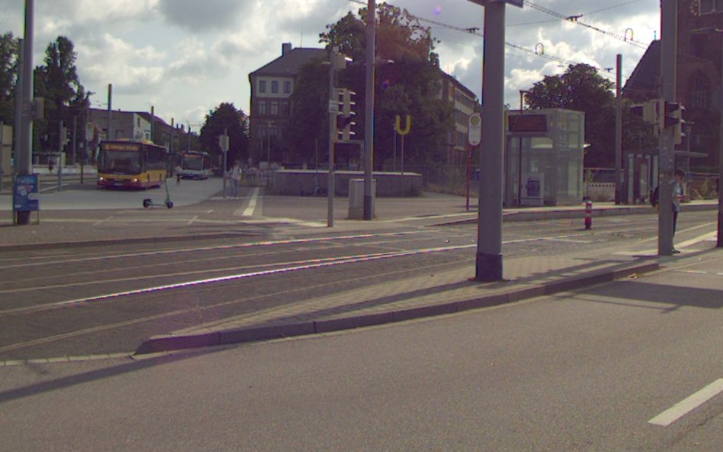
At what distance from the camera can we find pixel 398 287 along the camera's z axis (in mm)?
9279

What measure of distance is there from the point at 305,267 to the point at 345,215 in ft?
35.0

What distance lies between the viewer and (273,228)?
60.4ft

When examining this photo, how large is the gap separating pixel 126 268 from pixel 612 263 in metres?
7.15

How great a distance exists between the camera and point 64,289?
9.42 metres

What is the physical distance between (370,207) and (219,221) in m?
8.40

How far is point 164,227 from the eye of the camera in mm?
16601

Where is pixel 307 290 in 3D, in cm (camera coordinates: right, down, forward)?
(-68, 76, 1002)

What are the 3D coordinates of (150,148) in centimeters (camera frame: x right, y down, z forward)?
(-1215, -429, 4514)

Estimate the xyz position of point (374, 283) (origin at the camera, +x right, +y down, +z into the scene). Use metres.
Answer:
(0.16, 0.73, 10.79)

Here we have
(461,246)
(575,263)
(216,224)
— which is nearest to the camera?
(575,263)

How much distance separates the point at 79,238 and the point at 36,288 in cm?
565

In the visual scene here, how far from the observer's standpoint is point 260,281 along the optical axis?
34.7 ft

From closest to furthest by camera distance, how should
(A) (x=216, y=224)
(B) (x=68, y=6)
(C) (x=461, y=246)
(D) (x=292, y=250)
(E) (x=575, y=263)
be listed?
(E) (x=575, y=263) < (D) (x=292, y=250) < (C) (x=461, y=246) < (A) (x=216, y=224) < (B) (x=68, y=6)

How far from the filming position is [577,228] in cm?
2166

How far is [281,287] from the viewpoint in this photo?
1027 centimetres

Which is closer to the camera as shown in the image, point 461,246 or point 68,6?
point 461,246

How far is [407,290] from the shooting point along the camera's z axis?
361 inches

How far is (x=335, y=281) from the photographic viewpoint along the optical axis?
10986 mm

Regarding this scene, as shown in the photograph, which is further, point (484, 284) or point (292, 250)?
point (292, 250)

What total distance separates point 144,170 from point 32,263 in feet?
112

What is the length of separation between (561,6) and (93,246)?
8.80 meters

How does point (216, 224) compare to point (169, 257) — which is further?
point (216, 224)
